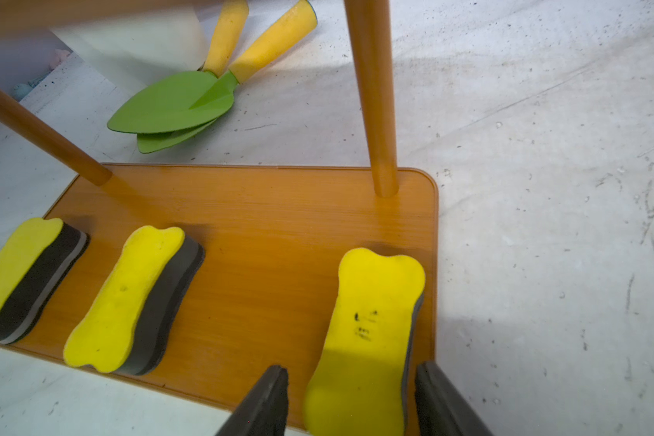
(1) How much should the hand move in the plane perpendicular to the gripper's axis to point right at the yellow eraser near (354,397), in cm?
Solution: Right: 0.1 cm, then down: 0.6 cm.
